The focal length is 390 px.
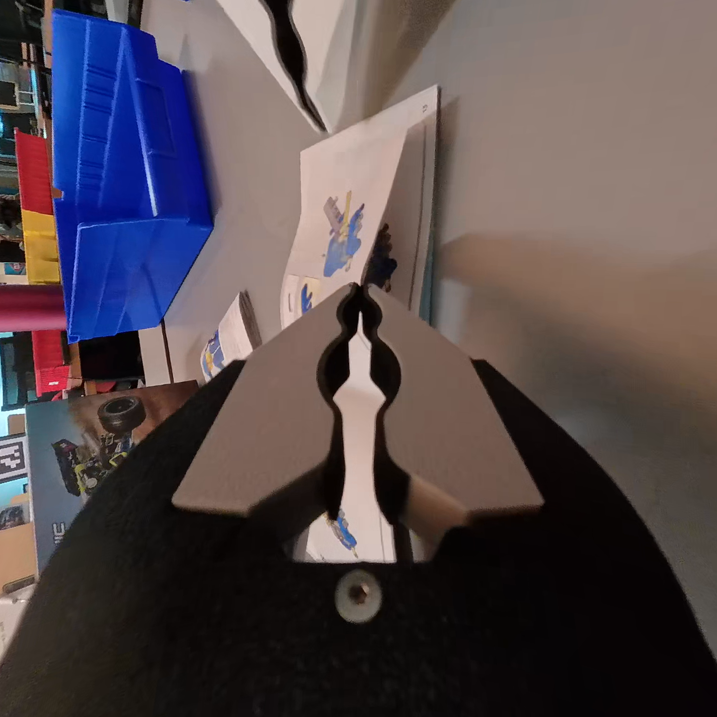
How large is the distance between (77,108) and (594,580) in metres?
0.57

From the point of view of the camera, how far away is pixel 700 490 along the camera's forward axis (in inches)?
4.08

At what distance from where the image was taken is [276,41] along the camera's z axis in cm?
13.4

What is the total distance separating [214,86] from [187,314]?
8.98 inches

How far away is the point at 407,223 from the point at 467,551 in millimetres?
140

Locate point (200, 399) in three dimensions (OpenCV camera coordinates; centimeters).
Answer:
(-3.5, 0.8, 8.6)

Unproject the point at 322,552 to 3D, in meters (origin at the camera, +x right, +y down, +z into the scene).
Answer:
(-0.022, 0.119, 0.253)

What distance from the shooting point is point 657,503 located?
0.367ft

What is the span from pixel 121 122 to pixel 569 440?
21.28 inches

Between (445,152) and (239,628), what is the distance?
0.526 ft

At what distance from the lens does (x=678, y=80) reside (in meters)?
0.09

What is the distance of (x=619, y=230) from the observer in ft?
0.35

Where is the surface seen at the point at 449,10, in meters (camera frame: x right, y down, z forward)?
(0.035, -0.135, 0.139)

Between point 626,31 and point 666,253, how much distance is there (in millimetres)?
63

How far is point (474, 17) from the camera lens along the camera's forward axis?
5.20 inches

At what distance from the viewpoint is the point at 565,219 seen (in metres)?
0.12

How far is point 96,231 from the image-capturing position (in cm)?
29.2

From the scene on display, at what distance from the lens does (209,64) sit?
321 millimetres
